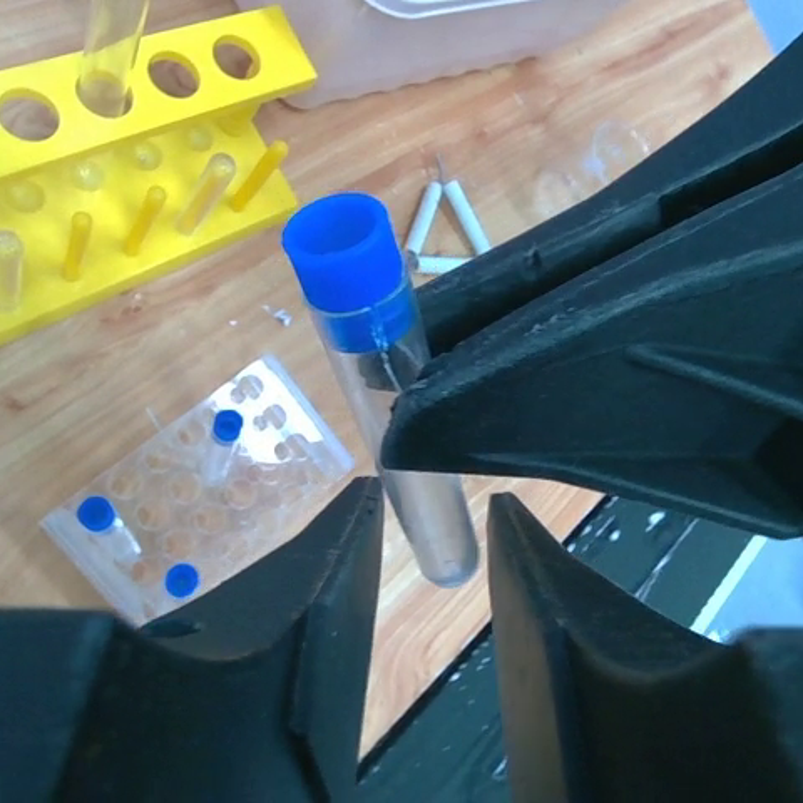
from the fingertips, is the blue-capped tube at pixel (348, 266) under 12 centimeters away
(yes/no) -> Yes
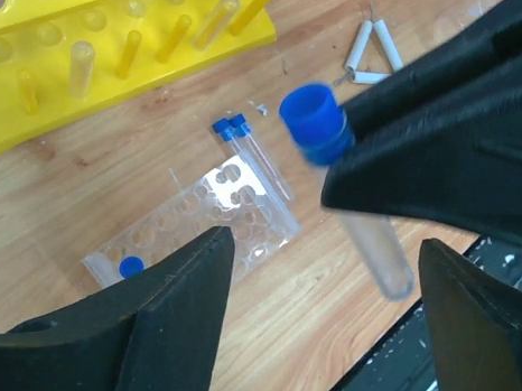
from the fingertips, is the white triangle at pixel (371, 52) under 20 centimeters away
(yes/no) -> No
